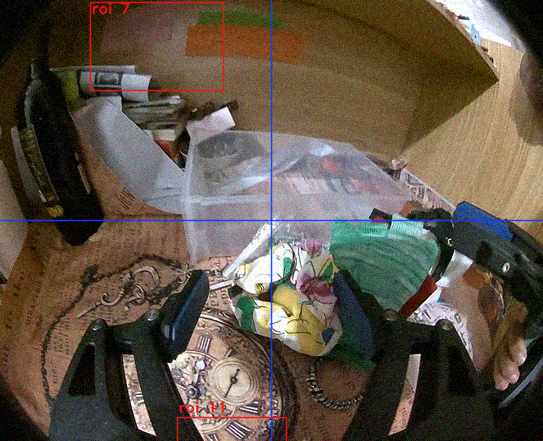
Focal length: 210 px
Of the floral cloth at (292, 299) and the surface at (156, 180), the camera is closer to the floral cloth at (292, 299).
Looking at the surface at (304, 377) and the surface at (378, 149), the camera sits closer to the surface at (304, 377).
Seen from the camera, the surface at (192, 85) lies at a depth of 0.29 m.
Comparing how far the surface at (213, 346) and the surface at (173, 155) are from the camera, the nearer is the surface at (213, 346).
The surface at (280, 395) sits 0.10 m from the camera.
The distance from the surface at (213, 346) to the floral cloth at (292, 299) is 0.07 m.
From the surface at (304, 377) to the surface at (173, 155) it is 0.31 m.
